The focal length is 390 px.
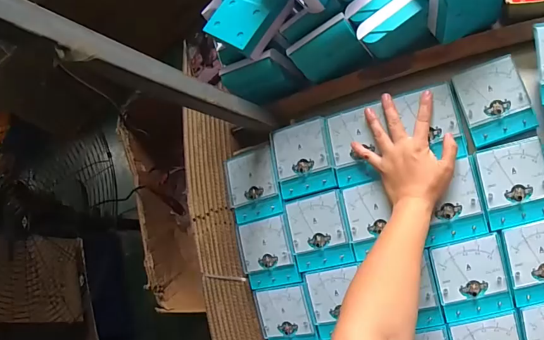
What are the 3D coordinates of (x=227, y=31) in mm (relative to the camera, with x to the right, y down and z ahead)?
(-80, -211, 585)

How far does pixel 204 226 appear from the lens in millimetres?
768

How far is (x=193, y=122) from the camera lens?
823 mm

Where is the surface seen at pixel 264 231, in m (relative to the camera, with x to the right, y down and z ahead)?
(-0.015, 0.100, 0.650)

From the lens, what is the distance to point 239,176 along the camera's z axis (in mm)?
696

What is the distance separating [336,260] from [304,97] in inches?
10.46

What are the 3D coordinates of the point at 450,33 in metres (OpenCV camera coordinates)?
(0.240, -0.197, 0.482)

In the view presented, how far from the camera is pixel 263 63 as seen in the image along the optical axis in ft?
1.970

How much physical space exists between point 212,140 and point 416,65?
42.3 cm

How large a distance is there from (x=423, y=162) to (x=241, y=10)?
36.4 centimetres

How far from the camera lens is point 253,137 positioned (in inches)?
29.22

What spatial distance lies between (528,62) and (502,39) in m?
0.055

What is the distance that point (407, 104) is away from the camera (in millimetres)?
542

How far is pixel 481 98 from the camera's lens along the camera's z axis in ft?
1.592

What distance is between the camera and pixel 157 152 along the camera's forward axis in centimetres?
207.7

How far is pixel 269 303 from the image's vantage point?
632 millimetres

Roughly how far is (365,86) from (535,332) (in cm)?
44.5
